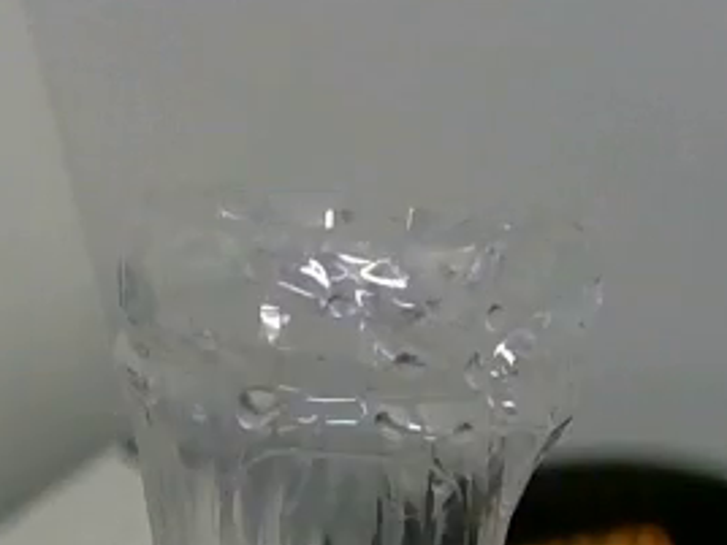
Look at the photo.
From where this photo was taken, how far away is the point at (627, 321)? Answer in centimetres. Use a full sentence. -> Looking through the camera, the point at (627, 321) is about 58.5 cm away.
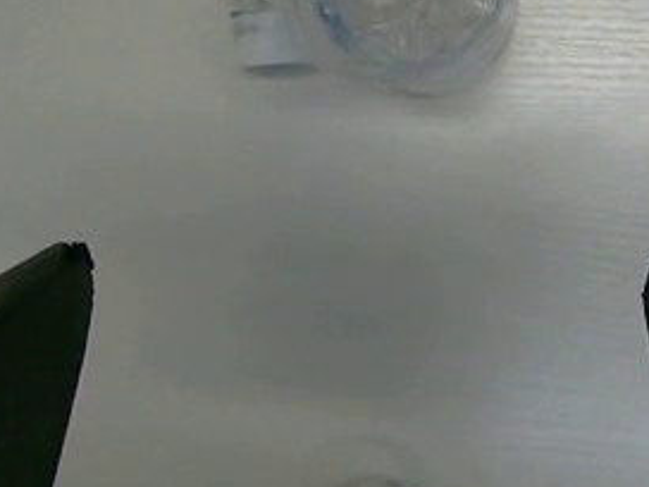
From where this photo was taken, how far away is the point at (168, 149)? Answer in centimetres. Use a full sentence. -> Looking through the camera, the point at (168, 149) is about 42.3 cm away.
